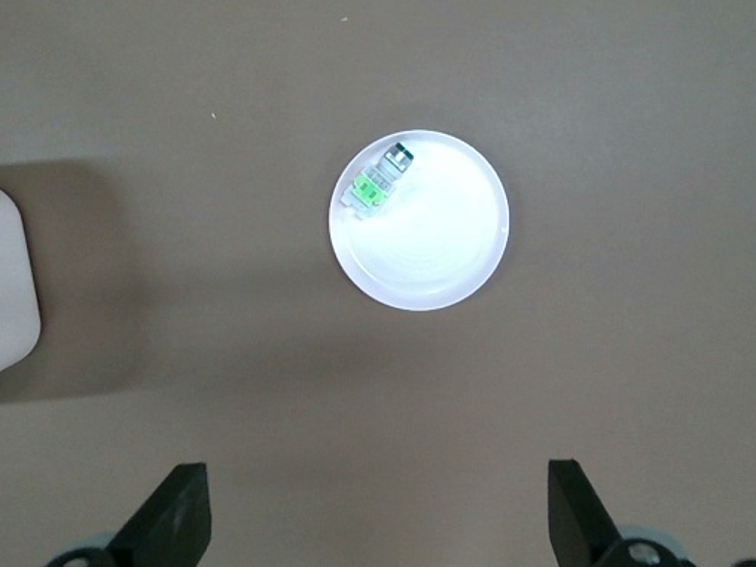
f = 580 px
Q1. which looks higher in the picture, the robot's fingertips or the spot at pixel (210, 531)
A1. the robot's fingertips

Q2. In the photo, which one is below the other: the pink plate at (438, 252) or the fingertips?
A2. the fingertips

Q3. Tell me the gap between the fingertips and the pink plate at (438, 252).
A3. approx. 0.447 metres

